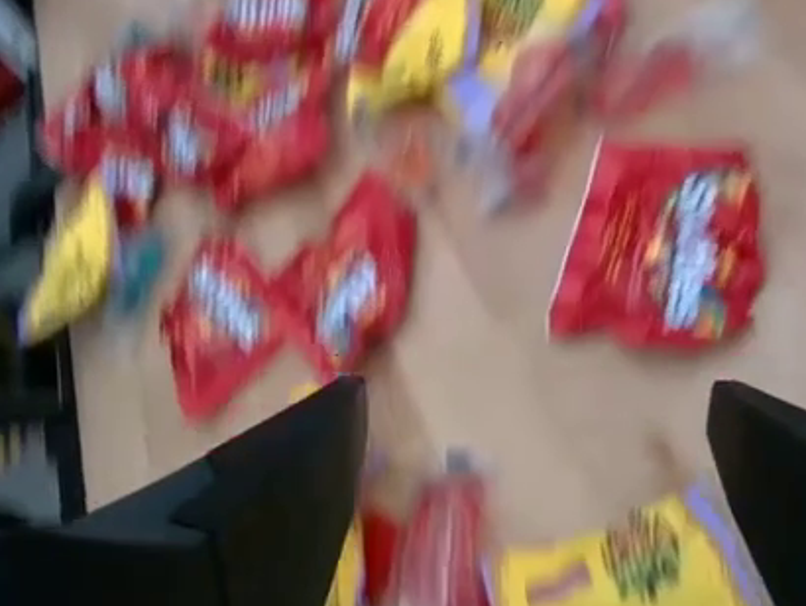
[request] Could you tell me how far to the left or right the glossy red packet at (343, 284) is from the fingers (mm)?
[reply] left: 70mm
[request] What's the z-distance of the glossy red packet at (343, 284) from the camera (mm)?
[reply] approx. 273mm
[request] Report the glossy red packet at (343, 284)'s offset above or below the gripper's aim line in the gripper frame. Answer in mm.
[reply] down: 38mm
